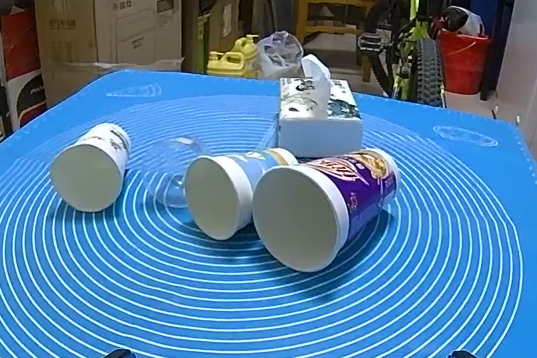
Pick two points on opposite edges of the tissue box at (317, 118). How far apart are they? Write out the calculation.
True size ≈ 8.8 cm
Edges: (278, 118), (360, 118)
Size in the image = 360 − 278 = 82 px
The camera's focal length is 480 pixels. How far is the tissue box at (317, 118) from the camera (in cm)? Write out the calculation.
Depth = focal length × true size ÷ size in the image = 480 × 8.8 ÷ 82 = 51.5 cm
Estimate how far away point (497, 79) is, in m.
1.925
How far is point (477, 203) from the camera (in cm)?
46.9
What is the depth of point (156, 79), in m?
0.720
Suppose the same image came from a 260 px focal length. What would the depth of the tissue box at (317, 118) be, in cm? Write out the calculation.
Depth = focal length × true size ÷ size in the image = 260 × 8.8 ÷ 82 = 27.9 cm
